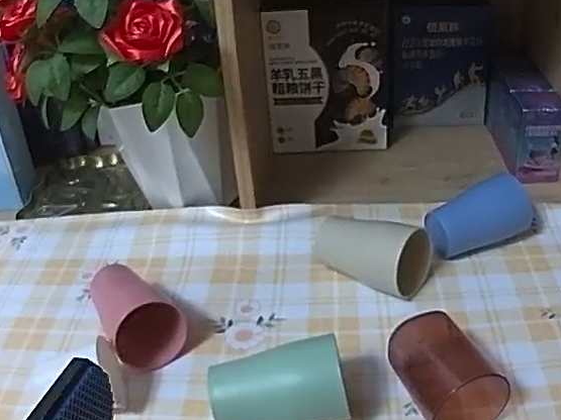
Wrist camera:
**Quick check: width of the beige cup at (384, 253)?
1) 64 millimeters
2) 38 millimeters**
1)

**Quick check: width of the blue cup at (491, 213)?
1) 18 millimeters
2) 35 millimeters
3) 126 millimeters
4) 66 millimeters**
4)

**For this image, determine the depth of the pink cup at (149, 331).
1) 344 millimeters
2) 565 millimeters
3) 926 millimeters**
2)

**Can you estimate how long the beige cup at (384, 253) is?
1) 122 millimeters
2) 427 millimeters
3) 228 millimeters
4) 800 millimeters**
1)

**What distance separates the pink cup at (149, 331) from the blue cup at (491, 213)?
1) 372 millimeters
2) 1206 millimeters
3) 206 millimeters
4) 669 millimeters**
1)

